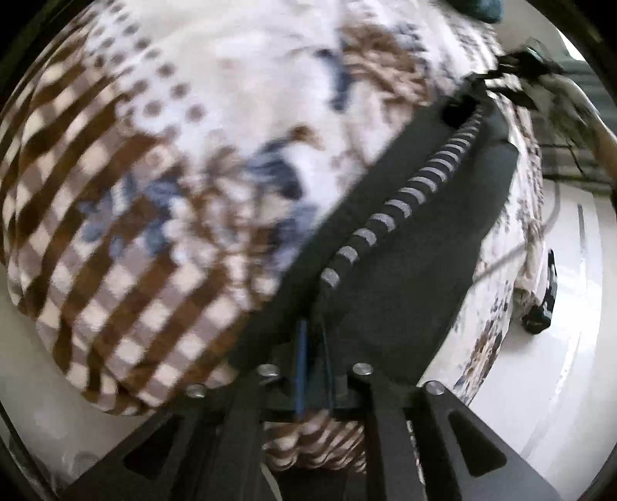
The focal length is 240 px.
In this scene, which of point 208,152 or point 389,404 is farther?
point 208,152

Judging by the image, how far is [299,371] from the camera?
7.3 centimetres

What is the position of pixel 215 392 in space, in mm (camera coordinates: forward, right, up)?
(61, -29, -41)

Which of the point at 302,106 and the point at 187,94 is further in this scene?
the point at 302,106

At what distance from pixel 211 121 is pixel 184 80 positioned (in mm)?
25

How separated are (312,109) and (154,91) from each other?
75mm

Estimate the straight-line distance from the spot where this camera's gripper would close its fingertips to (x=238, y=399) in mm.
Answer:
75

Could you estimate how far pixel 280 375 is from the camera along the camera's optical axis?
7.2 cm

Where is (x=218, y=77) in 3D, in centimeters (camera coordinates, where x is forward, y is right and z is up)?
(7.3, -3.9, 8.0)

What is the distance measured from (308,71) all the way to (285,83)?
0.017m

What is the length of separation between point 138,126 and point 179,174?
2.9 centimetres

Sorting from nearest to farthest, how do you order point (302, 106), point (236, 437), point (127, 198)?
point (236, 437), point (127, 198), point (302, 106)

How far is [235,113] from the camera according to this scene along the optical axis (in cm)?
8.2

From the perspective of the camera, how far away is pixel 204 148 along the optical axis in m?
0.080

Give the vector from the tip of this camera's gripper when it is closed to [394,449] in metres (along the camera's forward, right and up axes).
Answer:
(-0.091, 0.020, -0.009)

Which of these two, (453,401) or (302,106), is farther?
(302,106)

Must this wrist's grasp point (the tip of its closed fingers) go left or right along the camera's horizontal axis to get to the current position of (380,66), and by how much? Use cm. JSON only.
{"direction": "right", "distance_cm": 4.9}

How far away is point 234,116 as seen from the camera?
8.2 cm

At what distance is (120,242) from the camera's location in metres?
0.070

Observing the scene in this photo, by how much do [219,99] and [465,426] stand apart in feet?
0.463

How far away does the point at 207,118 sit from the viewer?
0.077 meters

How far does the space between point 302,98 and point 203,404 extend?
0.130 metres

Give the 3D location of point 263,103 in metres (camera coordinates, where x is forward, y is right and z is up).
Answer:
(0.087, -0.021, 0.070)

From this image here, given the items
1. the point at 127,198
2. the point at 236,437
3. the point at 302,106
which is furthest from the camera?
the point at 302,106

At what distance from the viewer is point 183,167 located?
0.254ft

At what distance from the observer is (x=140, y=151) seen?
2.60 inches
